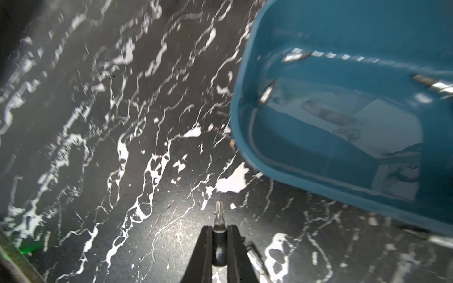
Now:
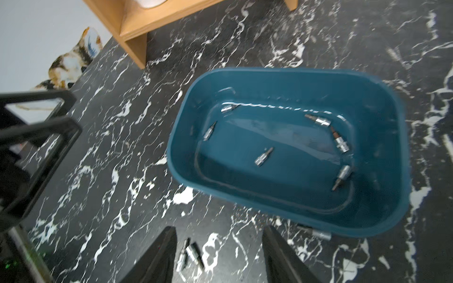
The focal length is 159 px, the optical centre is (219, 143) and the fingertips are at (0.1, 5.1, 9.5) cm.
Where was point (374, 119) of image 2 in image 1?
out of view
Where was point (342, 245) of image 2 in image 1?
out of view
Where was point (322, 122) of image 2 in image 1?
[444, 87]
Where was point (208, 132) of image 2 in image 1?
[266, 94]
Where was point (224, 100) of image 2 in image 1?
[287, 45]
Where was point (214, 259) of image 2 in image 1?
[283, 266]
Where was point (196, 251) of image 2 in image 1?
[257, 255]
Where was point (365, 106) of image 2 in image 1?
out of view
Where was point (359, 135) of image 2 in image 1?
out of view
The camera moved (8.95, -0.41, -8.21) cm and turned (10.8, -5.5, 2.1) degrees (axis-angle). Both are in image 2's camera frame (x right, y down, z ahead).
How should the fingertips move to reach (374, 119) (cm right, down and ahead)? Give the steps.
Same point in image 1: out of view, so can't triangulate
Estimated depth ≈ 17.9 cm
Right of the camera ≈ 17.6 cm
Down from the camera ≈ -2.5 cm
From the fingertips = (right, down, depth) − fingertips = (17.6, -2.5, 17.9) − (0.1, 5.1, 9.5) = (17.5, -7.6, 8.4) cm
Between the fingers? no
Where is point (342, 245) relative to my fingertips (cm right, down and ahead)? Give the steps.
Same point in image 1: out of view, so can't triangulate
Estimated depth ≈ 18.2 cm
Right of the camera ≈ 14.2 cm
Down from the camera ≈ 11.0 cm
From the fingertips = (right, down, depth) − fingertips = (14.2, 11.0, 18.2) − (0.1, 5.1, 9.5) = (14.1, 5.9, 8.7) cm
Between the fingers? no
